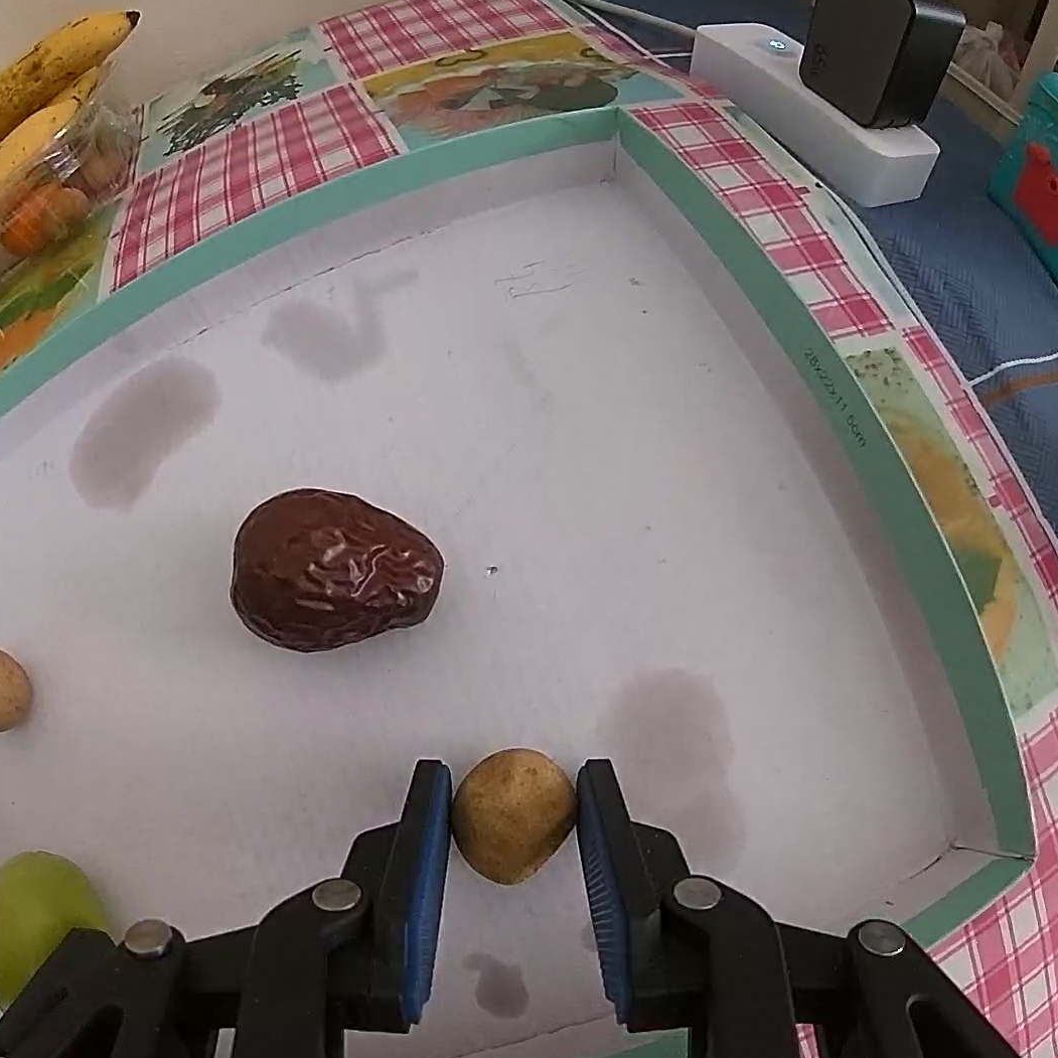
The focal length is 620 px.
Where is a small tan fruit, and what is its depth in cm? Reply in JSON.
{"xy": [517, 798], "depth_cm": 11.3}
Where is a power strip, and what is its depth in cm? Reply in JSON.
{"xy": [875, 166], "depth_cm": 15.2}
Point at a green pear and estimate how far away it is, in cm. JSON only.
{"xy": [42, 894], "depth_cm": 10.8}
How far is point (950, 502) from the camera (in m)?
0.14
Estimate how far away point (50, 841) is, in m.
0.14
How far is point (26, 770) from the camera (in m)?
0.14
